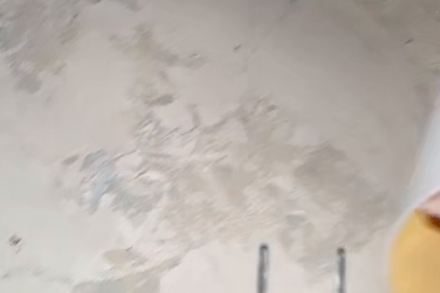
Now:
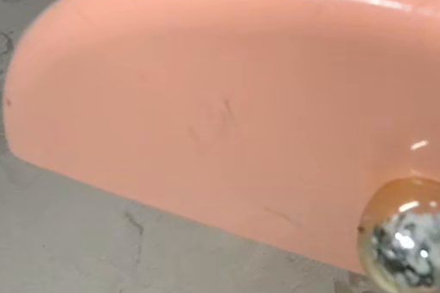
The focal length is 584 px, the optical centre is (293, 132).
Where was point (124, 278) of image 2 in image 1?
out of view
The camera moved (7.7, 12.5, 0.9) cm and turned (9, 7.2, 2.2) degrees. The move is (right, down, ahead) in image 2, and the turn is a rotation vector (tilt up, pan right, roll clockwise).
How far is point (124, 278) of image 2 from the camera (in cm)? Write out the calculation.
Same point in image 1: out of view, so can't triangulate
Depth by eye ≈ 32.6 cm
